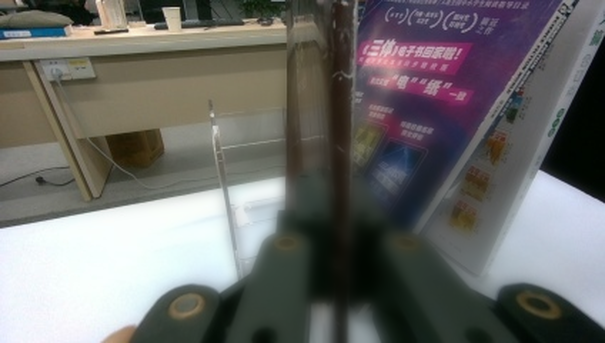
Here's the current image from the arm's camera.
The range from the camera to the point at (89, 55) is 124 centimetres.
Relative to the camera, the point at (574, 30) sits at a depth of 19 centimetres.
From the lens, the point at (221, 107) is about 154 centimetres away.
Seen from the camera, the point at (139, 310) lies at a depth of 27 centimetres.
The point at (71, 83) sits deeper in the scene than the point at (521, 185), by 103 centimetres.
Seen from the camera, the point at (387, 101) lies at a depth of 27 centimetres.
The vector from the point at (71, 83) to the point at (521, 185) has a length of 157 centimetres.
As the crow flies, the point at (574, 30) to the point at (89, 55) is 151 centimetres.
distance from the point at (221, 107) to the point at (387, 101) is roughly 138 centimetres
